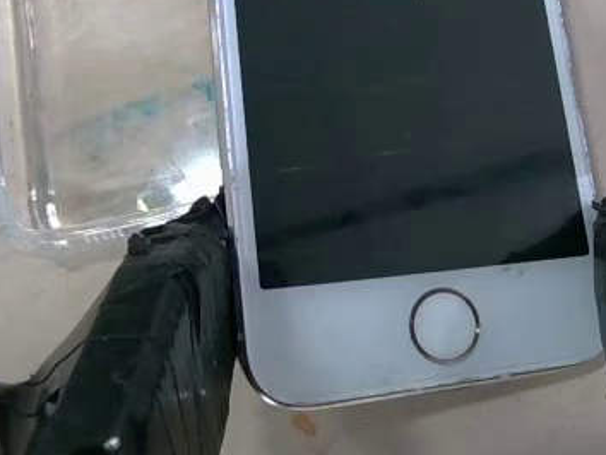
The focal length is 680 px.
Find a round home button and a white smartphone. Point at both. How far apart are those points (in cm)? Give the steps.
Round home button: pixel (445, 327), depth ≈ 9.7 cm
White smartphone: pixel (408, 175), depth ≈ 10.0 cm
Difference across the image ≈ 2.2 cm
Depth difference = 10.0 − 9.7 = 0.3 cm
Distance = √(difference across the image² + depth difference²) = √(2.2² + 0.3²) = 2.2 cm
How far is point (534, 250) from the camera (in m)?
0.101
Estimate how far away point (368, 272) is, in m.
0.096
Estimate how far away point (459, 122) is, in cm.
10.3
